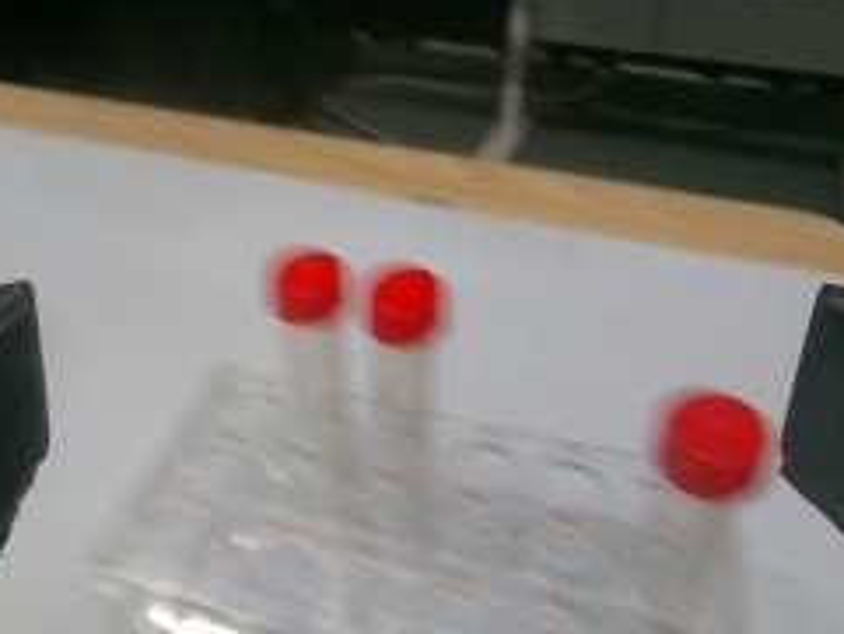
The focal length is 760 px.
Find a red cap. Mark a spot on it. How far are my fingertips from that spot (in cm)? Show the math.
Where the fingertips would meet: at (394, 313), depth ≈ 11.2 cm
Red cap: at (716, 432), depth ≈ 14.8 cm
Forward = object depth - fingertip depth = 14.8 - 11.2 = 3.6 cm
Right of the fingertips ≈ 6.6 cm
Down from the fingertips ≈ 2.5 cm
Straight-line distance = √(forward² + right² + down²) = √(3.6² + 6.6² + 2.5²) = 7.9 cm
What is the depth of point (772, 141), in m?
1.766
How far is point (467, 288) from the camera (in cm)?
39.3
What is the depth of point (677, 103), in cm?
195.9
